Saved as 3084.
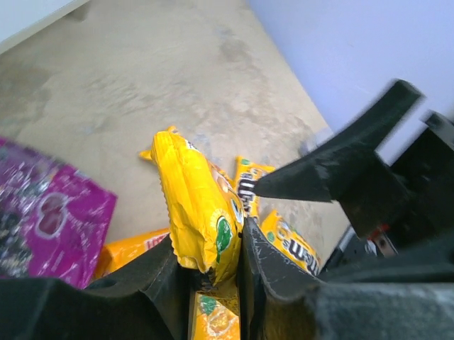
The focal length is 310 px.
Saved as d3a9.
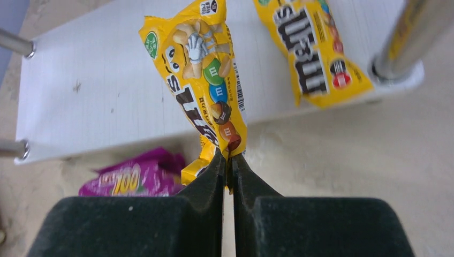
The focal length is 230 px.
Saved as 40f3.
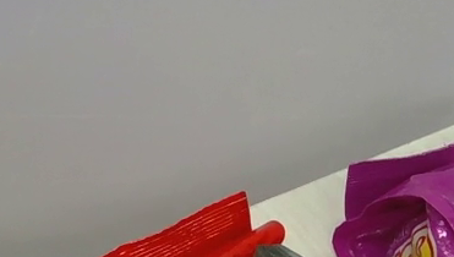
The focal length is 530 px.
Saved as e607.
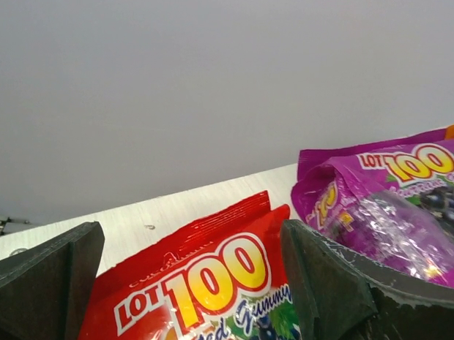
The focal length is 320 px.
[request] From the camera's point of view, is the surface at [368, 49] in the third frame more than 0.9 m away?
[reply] No.
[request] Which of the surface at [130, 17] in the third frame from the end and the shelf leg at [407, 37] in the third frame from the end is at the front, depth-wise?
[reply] The shelf leg at [407, 37] in the third frame from the end.
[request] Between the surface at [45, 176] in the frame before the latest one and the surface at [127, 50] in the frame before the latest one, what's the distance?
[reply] 0.150 m.
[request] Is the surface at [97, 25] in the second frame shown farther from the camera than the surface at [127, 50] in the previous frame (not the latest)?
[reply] No.
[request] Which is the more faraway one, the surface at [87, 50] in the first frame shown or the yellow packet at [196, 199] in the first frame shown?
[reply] The surface at [87, 50] in the first frame shown.
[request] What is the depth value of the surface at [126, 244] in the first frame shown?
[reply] 0.270 m.
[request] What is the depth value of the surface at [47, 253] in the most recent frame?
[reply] 0.095 m.
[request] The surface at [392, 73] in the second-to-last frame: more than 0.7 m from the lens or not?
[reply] No.
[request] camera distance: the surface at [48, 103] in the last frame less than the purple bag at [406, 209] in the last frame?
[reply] No.
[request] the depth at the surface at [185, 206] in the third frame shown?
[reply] 0.511 m.
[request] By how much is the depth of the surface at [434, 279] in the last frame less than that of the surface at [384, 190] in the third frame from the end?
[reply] 0.078 m.
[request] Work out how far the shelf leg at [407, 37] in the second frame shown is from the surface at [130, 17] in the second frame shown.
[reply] 0.296 m.
